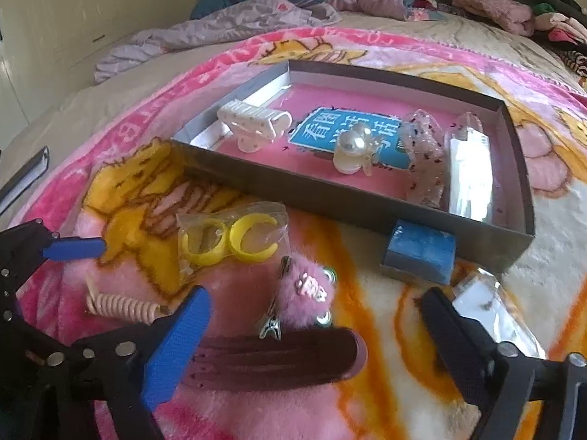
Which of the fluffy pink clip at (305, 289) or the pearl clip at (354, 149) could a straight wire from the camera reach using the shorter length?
the fluffy pink clip
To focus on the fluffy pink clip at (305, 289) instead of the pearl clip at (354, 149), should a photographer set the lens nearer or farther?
nearer
